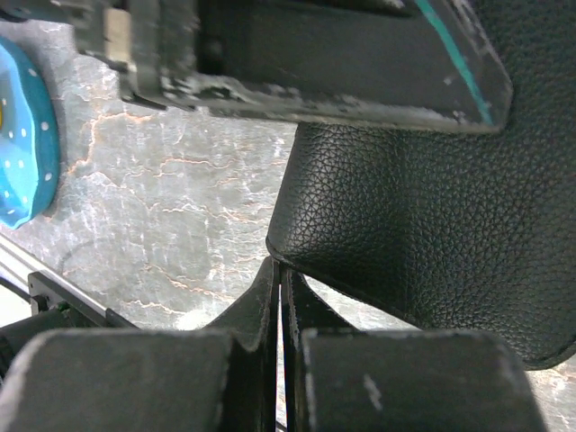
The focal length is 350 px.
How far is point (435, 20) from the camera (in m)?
0.079
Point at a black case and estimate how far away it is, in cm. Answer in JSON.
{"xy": [433, 225], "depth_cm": 10.2}
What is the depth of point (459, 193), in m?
0.097
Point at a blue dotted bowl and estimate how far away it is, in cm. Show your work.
Position in the image: (22, 135)
Edge pixels: (29, 60), (29, 220)
Size in pixels = 220 - 60 = 160 px
True size ≈ 14.8 cm
Distance from the camera = focal length * true size / size in pixels = 350 * 14.8 / 160 = 32.4 cm
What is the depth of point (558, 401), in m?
0.141
